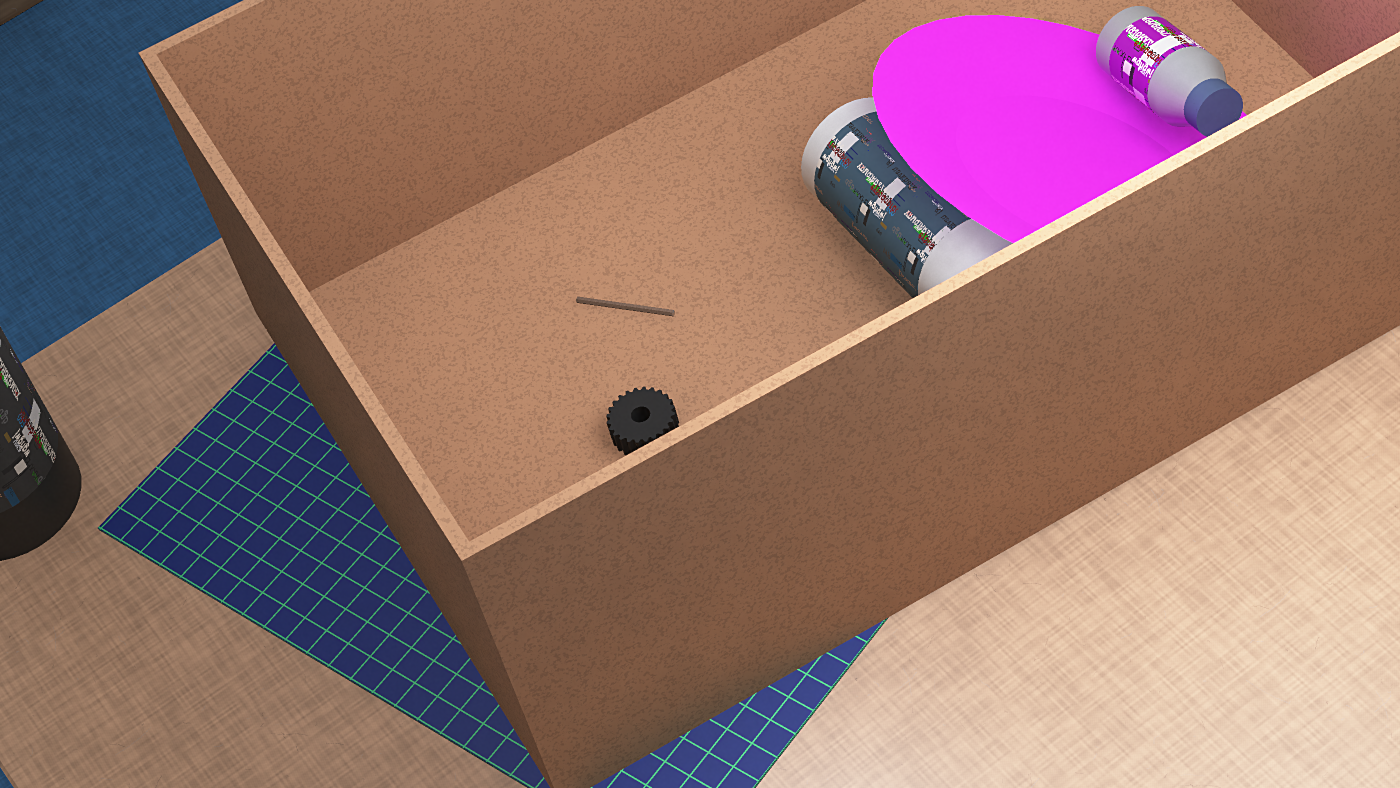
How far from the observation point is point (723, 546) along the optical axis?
1.38 metres

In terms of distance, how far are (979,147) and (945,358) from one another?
0.811 feet

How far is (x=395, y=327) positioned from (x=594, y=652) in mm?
351

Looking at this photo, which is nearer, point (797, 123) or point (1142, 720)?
point (1142, 720)

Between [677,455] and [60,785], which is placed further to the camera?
[60,785]

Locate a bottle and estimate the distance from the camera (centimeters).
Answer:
(1167, 71), 158.8 centimeters

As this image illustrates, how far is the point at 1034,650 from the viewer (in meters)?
1.47

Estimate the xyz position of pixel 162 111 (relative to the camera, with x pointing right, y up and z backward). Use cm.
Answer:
(-53.8, 28.3, -286.9)

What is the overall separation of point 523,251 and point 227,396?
0.19m

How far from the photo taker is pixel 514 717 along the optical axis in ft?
4.75

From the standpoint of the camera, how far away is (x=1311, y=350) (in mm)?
1524

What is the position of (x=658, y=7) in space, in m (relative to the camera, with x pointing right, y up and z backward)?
(-0.024, 0.227, -1.681)

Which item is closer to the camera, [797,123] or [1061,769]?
[1061,769]

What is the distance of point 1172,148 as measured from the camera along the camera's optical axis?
64.34 inches

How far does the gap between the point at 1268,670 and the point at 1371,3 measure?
1.244ft

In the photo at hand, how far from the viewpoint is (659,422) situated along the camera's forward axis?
1.57 meters

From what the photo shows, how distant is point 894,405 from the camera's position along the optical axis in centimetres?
136.9

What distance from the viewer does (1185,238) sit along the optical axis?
4.583 feet
